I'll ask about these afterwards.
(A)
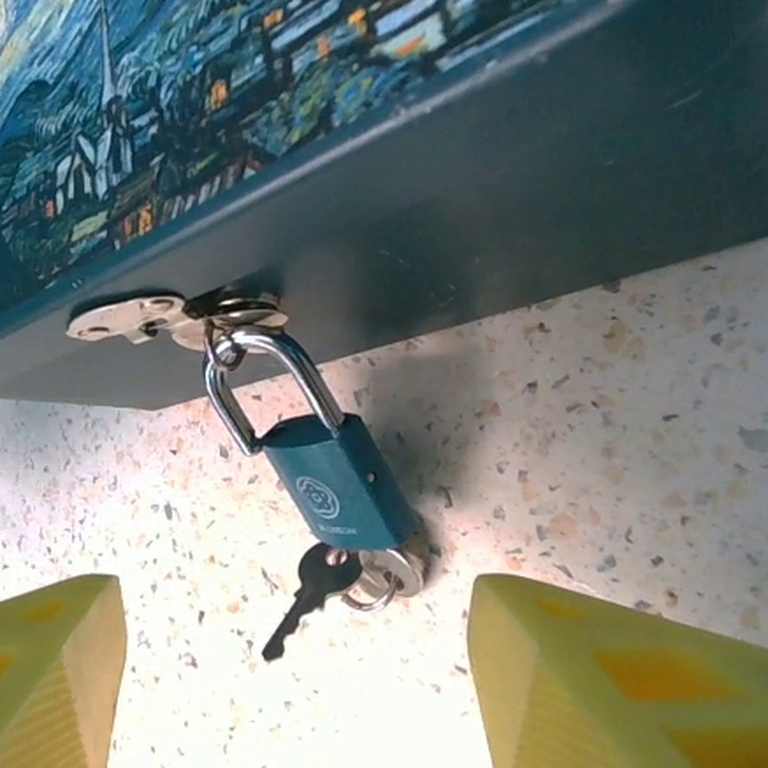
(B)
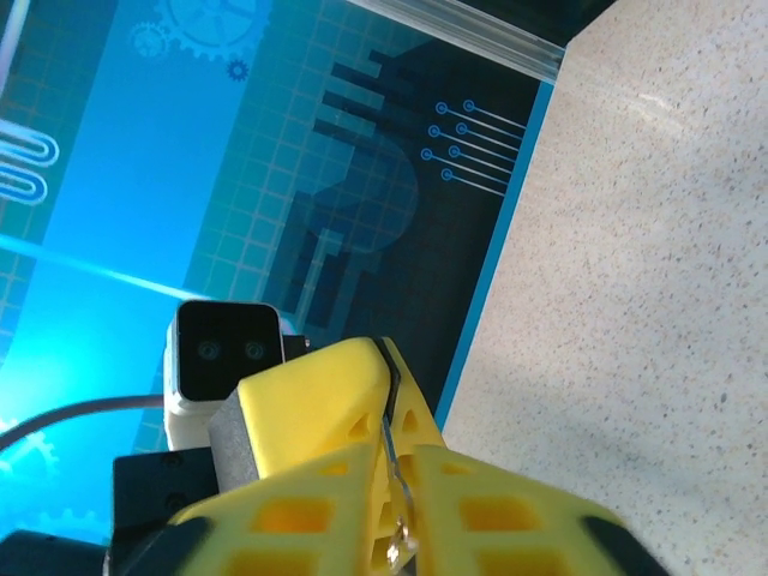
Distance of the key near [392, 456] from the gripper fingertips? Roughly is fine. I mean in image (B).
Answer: 10mm
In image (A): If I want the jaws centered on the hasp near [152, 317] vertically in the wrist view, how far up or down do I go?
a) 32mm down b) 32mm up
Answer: b) 32mm up
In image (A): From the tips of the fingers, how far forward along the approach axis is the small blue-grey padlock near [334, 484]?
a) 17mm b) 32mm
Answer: b) 32mm
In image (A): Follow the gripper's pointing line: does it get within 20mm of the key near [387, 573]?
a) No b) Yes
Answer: a) No
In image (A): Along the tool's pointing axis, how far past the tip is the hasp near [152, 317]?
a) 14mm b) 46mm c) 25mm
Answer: c) 25mm
